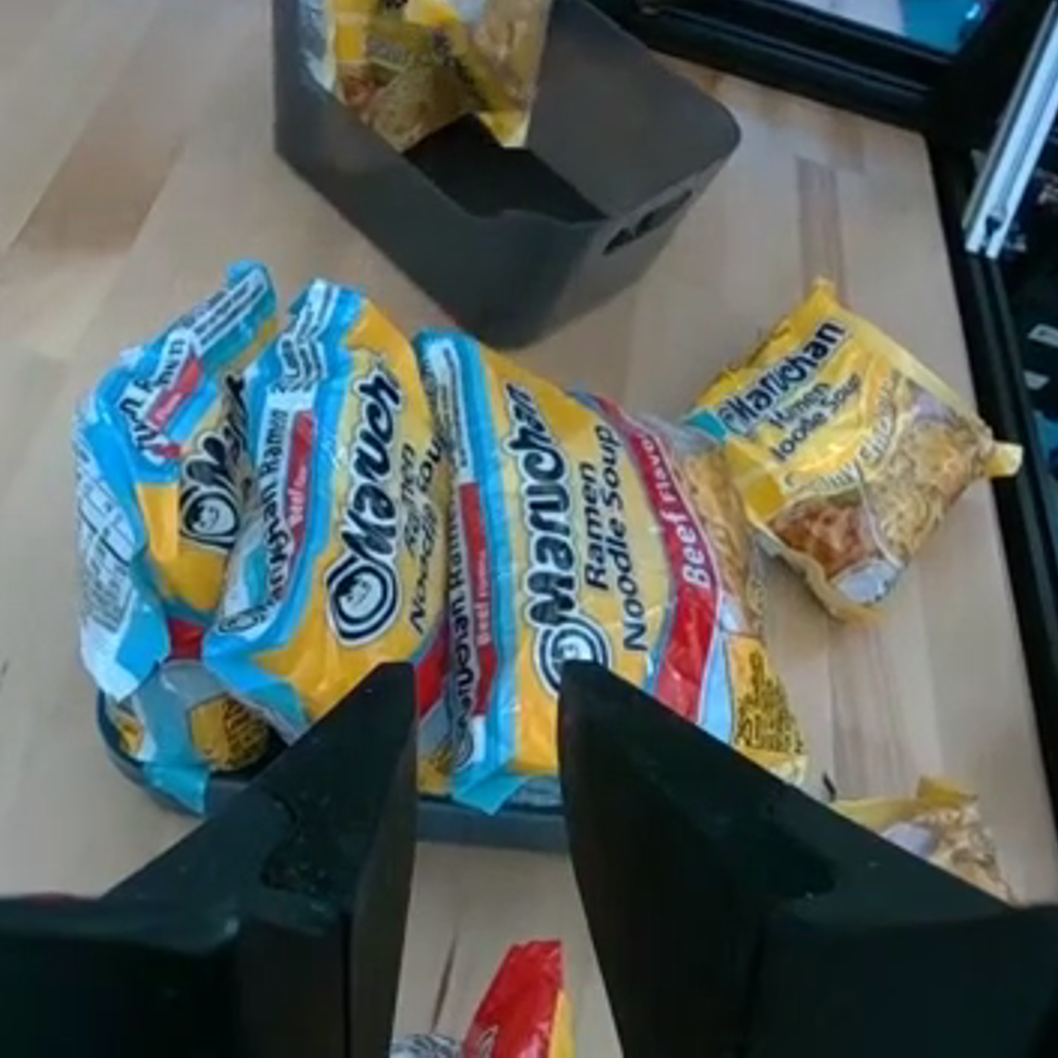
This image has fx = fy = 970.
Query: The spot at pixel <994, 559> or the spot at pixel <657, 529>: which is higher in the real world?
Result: the spot at pixel <657, 529>
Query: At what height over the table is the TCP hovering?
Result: approx. 223 millimeters
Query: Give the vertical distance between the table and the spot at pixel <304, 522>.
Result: approx. 140 millimeters
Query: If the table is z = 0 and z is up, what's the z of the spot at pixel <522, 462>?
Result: approx. 123 millimeters
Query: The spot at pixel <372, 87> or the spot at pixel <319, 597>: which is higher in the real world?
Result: the spot at pixel <319, 597>
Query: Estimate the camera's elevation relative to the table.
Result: approx. 322 millimeters
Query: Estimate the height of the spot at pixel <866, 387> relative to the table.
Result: approx. 40 millimeters
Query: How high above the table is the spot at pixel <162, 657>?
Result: approx. 103 millimeters
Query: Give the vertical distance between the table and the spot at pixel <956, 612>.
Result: approx. 0 millimeters
